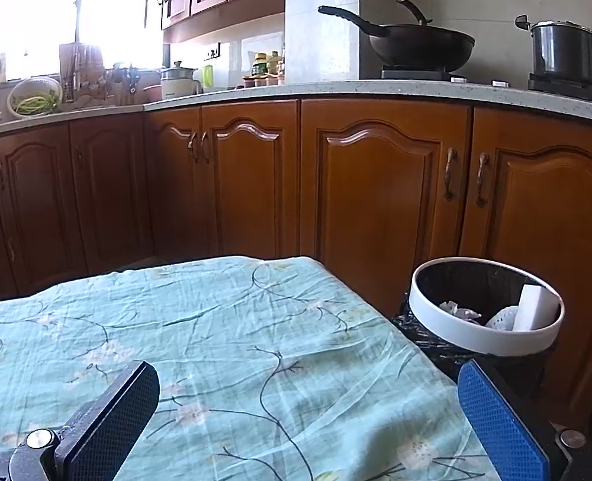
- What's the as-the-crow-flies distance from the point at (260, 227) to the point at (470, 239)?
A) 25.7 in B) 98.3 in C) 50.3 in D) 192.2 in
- A
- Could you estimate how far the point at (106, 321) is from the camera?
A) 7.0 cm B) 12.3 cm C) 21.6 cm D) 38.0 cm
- D
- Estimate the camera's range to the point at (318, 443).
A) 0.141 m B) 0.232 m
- B
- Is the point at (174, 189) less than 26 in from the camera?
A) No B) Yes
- A
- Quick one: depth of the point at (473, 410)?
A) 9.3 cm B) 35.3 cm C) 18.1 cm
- A
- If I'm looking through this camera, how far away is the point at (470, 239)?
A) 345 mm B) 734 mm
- B
